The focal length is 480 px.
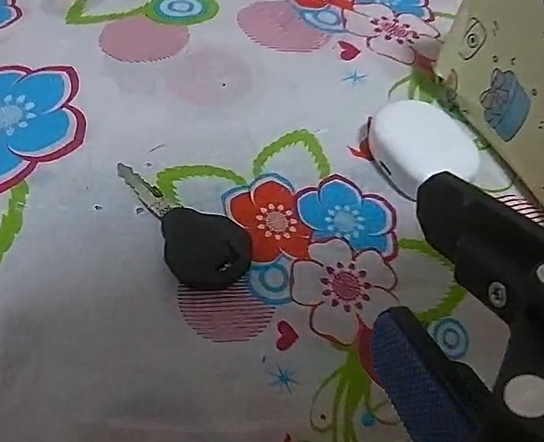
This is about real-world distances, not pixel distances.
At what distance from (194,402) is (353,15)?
261 millimetres

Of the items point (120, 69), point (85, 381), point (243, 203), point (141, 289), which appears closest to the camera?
point (85, 381)

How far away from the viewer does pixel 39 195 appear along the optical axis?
0.604 ft

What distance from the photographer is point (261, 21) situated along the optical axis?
0.283 m

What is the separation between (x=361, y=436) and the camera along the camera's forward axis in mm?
144

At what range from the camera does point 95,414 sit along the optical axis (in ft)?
0.450

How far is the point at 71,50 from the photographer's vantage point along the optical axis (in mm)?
247

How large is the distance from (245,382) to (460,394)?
0.089 m

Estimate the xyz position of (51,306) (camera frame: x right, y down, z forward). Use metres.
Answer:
(-0.076, 0.032, 0.156)

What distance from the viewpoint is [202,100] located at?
230 millimetres

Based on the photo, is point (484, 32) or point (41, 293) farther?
point (484, 32)

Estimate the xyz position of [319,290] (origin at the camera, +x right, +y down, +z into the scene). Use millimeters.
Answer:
(18, 25, 175)

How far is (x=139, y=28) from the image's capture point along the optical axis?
10.43 inches

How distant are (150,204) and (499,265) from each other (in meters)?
0.139

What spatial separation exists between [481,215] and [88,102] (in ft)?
0.635

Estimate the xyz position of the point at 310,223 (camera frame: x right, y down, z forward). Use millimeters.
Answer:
(16, 1, 194)

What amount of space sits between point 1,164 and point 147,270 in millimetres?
88

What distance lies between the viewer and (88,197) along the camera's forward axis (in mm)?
187

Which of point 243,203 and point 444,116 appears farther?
point 444,116

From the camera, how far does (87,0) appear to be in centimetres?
28.6

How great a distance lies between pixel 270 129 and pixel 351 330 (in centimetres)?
10.2

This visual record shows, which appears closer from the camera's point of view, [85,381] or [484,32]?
[85,381]

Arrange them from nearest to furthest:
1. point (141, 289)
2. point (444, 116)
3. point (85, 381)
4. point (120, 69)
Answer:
point (85, 381) < point (141, 289) < point (444, 116) < point (120, 69)
